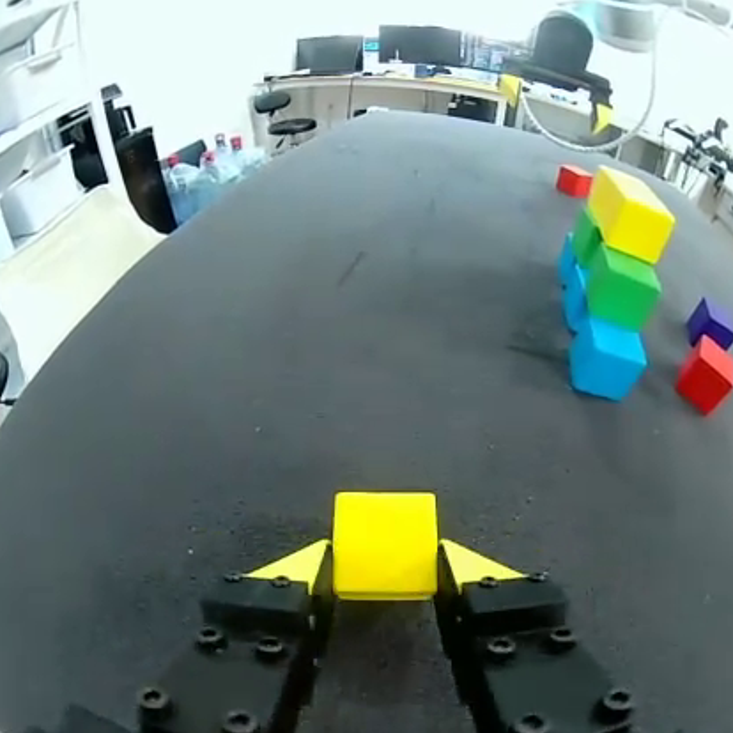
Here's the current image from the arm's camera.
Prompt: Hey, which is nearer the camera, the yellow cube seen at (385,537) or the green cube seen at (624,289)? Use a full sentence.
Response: Weighing the yellow cube seen at (385,537) against the green cube seen at (624,289) for camera distance, the nearer is the yellow cube.

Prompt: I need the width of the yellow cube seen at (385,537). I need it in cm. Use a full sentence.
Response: The real-world width of the yellow cube seen at (385,537) is close to 2.9 centimeters.

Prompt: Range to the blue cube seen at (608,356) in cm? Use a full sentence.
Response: The blue cube seen at (608,356) has a depth from the camera of 15.1 centimeters.

